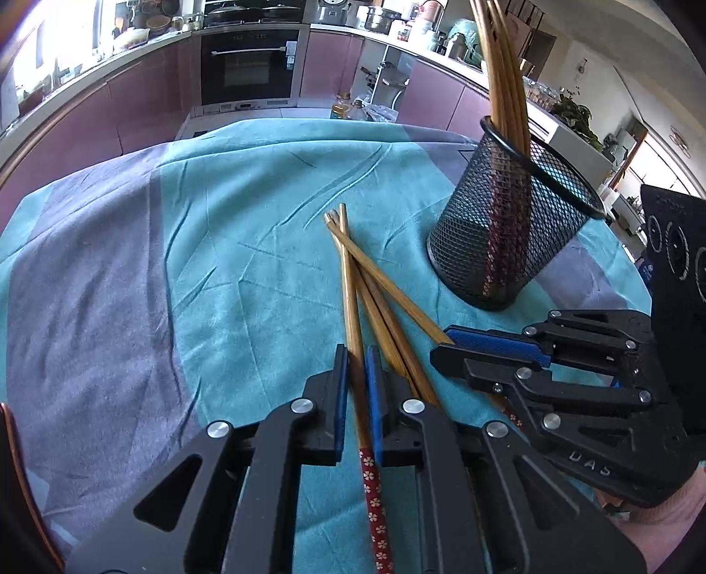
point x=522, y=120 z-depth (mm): 123
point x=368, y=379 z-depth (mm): 103
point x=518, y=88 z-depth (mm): 114
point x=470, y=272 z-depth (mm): 157
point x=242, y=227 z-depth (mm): 162
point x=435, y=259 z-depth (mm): 177
